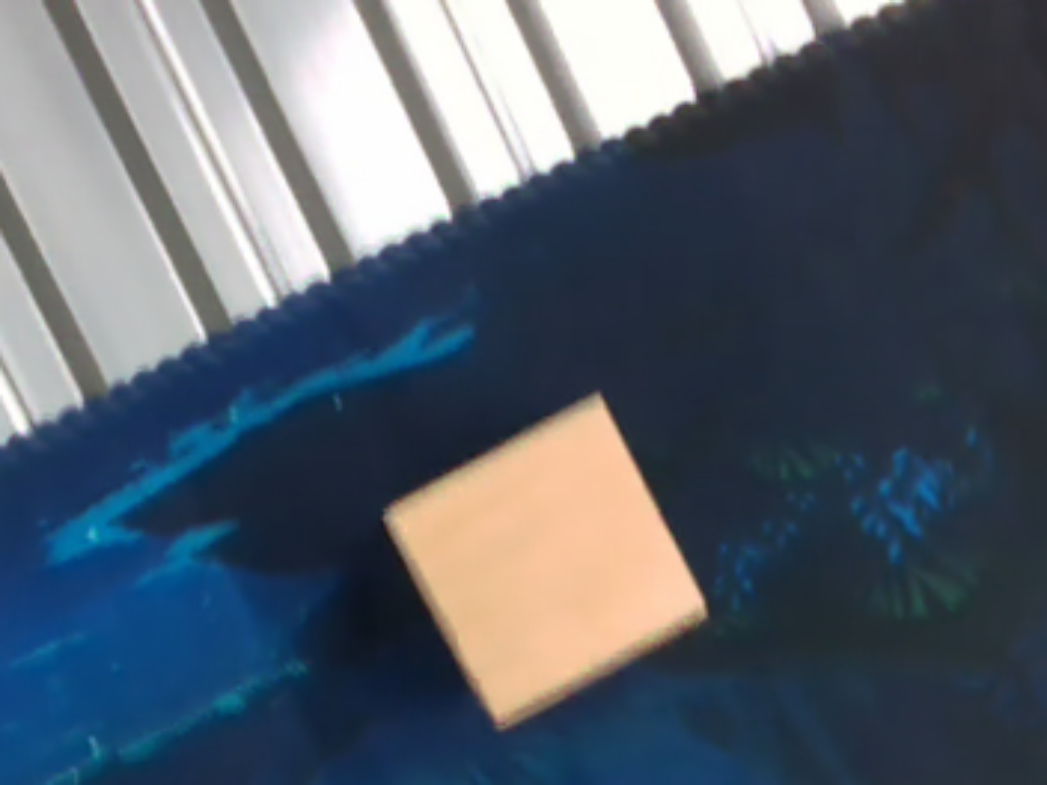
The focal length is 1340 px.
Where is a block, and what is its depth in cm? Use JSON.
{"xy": [533, 539], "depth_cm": 33.7}
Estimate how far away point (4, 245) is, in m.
0.386
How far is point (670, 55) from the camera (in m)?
0.398
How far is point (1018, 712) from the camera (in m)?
0.408
